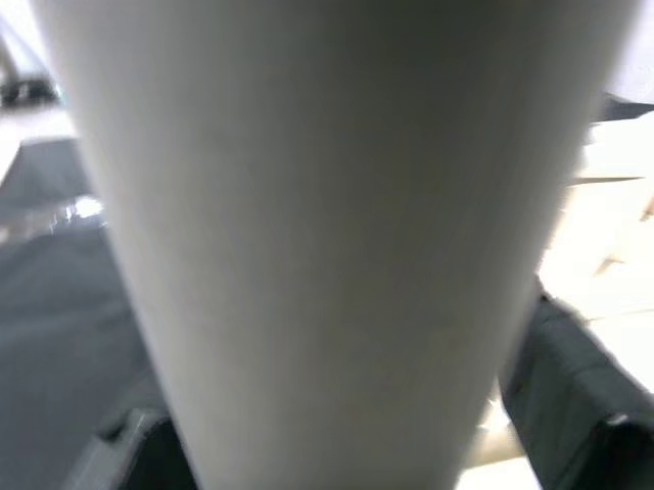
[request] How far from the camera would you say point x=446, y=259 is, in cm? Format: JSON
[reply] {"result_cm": 4.3}
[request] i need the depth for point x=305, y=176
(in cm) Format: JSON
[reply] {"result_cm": 3.9}
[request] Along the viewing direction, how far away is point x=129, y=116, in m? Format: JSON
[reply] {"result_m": 0.040}
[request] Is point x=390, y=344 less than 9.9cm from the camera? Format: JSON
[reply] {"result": true}
